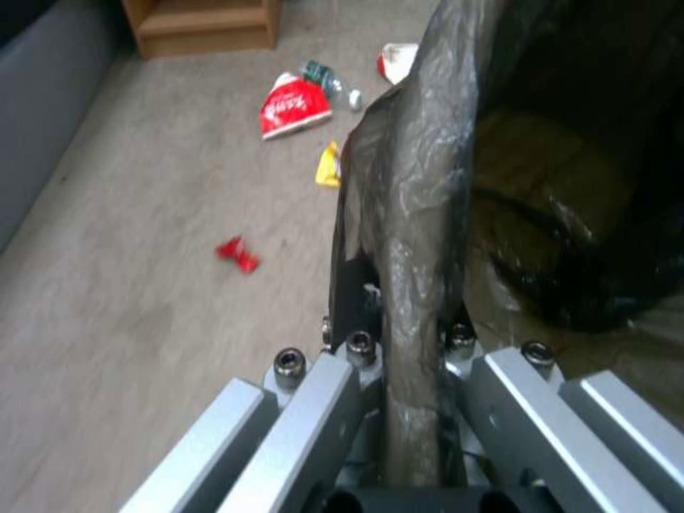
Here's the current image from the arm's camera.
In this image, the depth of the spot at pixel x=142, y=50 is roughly 100.2 cm.
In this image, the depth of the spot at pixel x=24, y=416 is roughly 46.4 cm.
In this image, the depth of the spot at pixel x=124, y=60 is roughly 100.7 cm.
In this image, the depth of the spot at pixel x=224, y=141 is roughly 77.3 cm.
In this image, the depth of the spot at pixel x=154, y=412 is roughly 46.0 cm.
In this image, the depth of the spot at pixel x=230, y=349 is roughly 50.5 cm.
